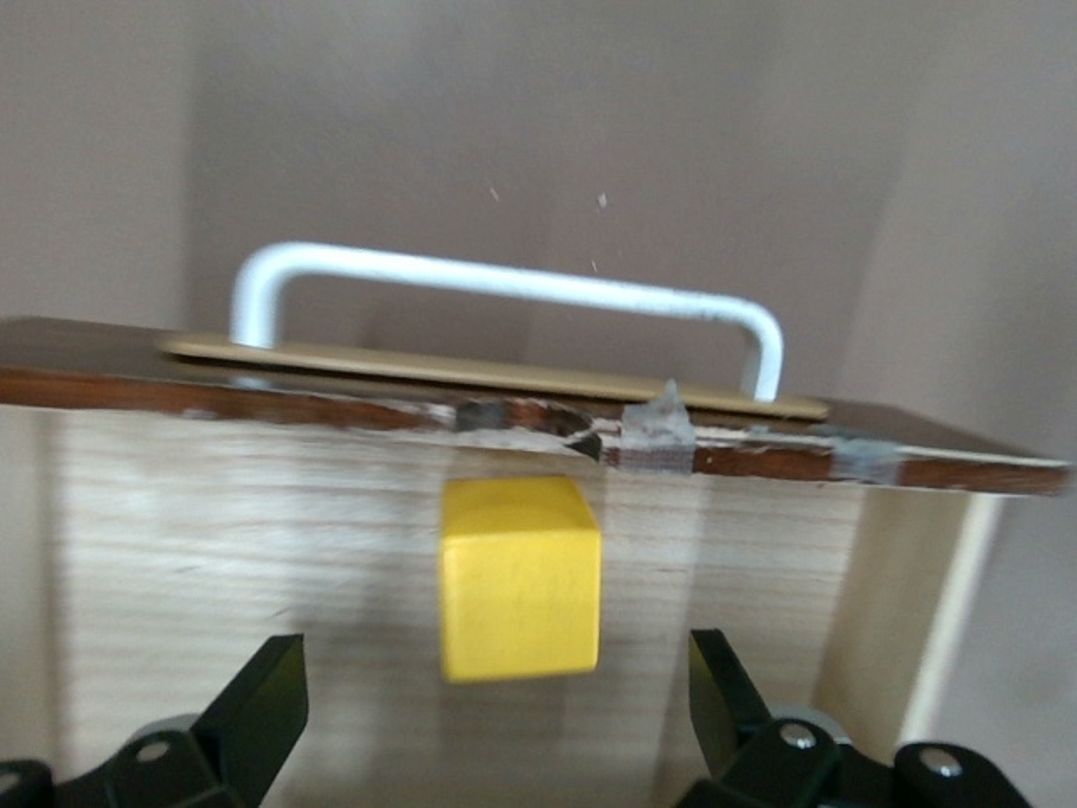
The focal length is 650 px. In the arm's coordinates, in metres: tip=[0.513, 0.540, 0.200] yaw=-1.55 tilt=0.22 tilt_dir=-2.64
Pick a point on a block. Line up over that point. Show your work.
Block: pixel (519, 578)
Going straight down, the gripper lands at: (495, 593)
Offset right in the image ≈ 0.006 m
Offset up in the image ≈ 0.004 m
Image right, in the arm's axes = (cos(yaw), sin(yaw)) = (cos(-1.55), sin(-1.55)) = (0.021, -1.000)
Image up, in the arm's axes = (-sin(yaw), cos(yaw)) = (1.000, 0.021)
Move = offset right × image right + offset up × image up = 0.006 × (0.021, -1.000) + 0.004 × (1.000, 0.021) = (0.004, -0.006) m
Goal = tip + move = (0.513, 0.540) + (0.004, -0.006) = (0.517, 0.534) m
Length of the move = √(0.004² + (-0.006)²) = 0.007 m
Lined up before the move (within 0.02 m)? 0.007 < 0.02, so yes
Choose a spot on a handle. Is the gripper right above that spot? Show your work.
Handle: pixel (505, 288)
Going straight down, the gripper lands at: (495, 593)
Offset right in the image ≈ 0.007 m
Offset up in the image ≈ 0.081 m
Image right, in the arm's axes = (cos(yaw), sin(yaw)) = (cos(-1.55), sin(-1.55)) = (0.021, -1.000)
Image up, in the arm's axes = (-sin(yaw), cos(yaw)) = (1.000, 0.021)
Move = offset right × image right + offset up × image up = 0.007 × (0.021, -1.000) + 0.081 × (1.000, 0.021) = (0.081, -0.005) m
Goal = tip + move = (0.513, 0.540) + (0.081, -0.005) = (0.594, 0.535) m
Length of the move = √(0.081² + (-0.005)²) = 0.081 m
Lined up (within 0.02 m)? 0.081 ≥ 0.02, so no
